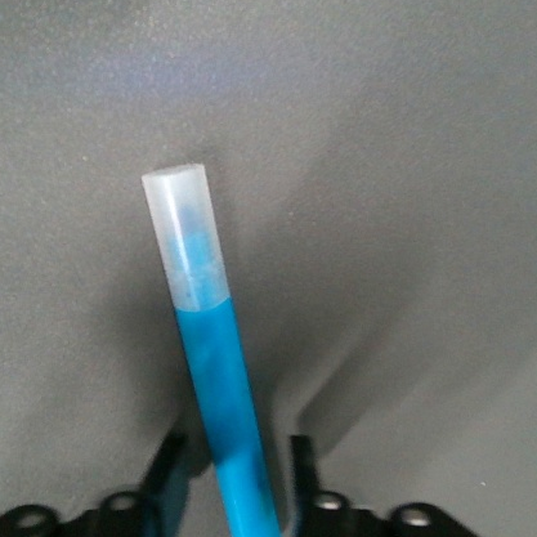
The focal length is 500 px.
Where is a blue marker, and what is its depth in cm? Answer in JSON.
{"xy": [178, 197], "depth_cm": 11.7}
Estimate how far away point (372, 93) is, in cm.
12.9
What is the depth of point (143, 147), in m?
0.12
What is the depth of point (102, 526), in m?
0.11
